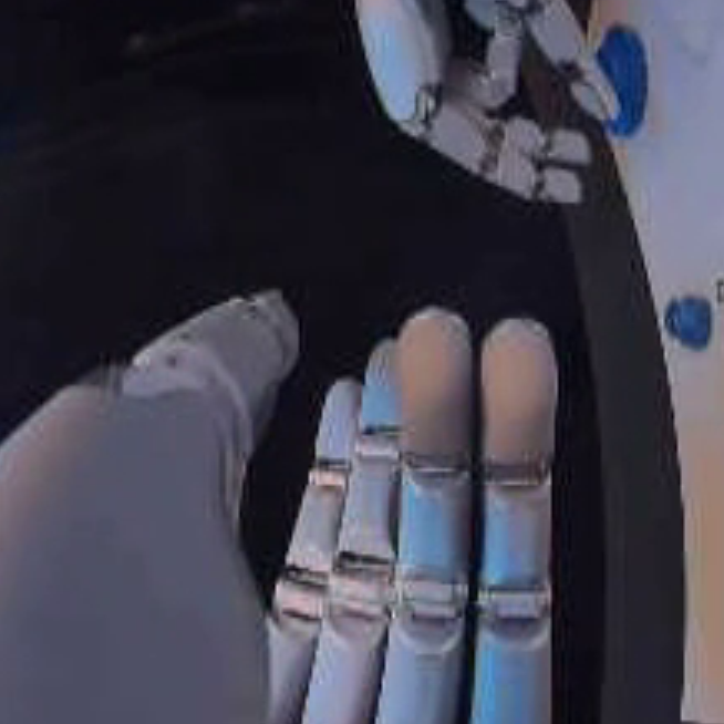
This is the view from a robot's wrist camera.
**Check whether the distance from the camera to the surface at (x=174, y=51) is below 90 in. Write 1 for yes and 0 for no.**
1

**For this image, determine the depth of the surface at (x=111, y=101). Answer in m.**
1.159 m

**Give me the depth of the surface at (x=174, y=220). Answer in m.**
0.871 m

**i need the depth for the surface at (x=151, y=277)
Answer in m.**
0.802 m

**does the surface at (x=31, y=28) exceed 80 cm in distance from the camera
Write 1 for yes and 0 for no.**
1

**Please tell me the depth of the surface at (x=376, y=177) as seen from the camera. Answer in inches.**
34.8 in

